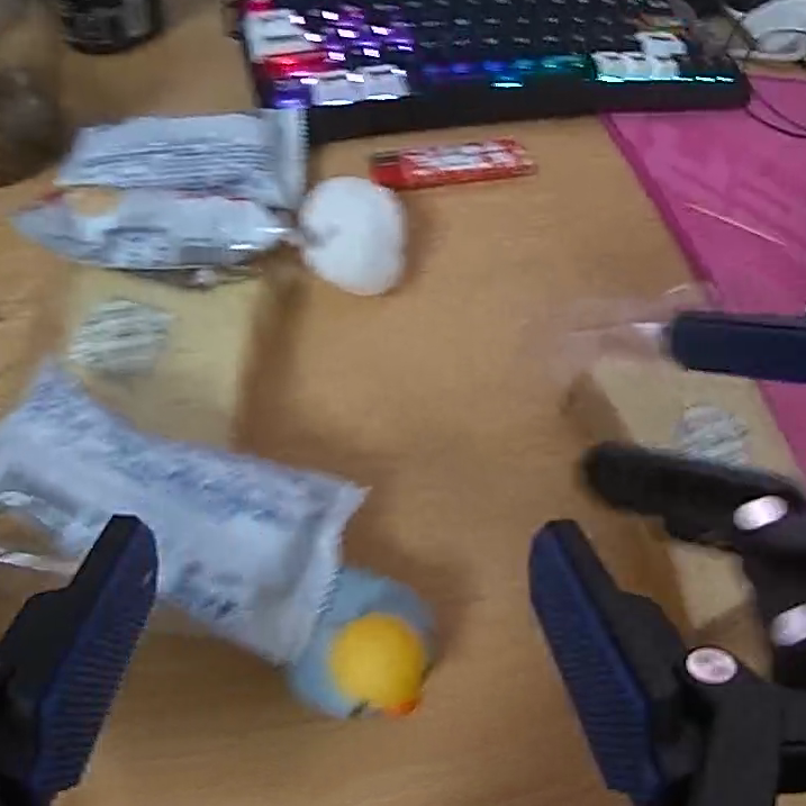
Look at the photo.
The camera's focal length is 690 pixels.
**Question:** To describe the keyboard at <380, 56> compared to the white ball at <349, 219> in real life, which word is accurate, smaller or bigger?
a. bigger
b. smaller
**Answer:** a.

**Question:** If both sat the same distance from one lamp, which of the keyboard at <380, 56> or the white ball at <349, 219> would cast the smaller shadow?
a. the keyboard
b. the white ball
**Answer:** b.

